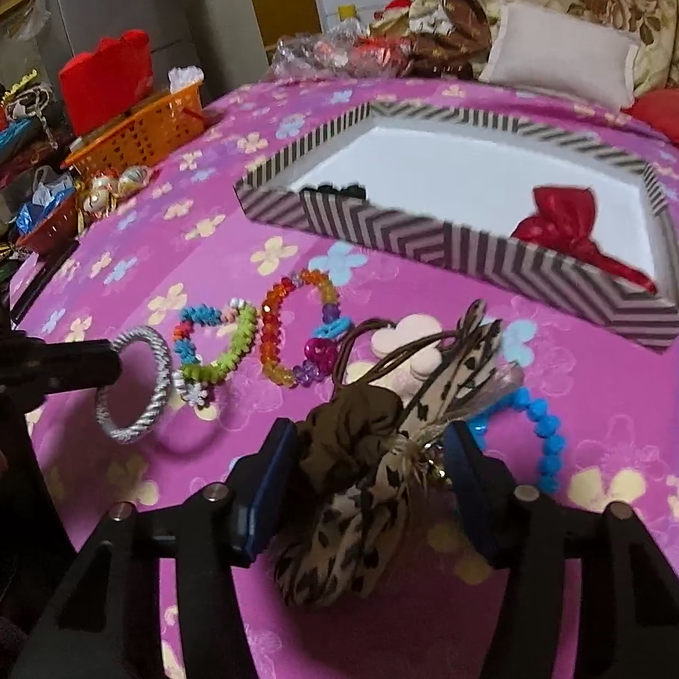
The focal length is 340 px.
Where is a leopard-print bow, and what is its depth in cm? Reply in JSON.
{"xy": [362, 462], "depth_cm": 11.0}
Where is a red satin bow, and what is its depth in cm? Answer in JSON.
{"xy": [561, 226], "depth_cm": 17.9}
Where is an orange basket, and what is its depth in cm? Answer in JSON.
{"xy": [169, 121], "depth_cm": 46.9}
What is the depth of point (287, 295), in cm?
20.4
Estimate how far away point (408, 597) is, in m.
0.10
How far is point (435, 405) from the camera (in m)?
0.12
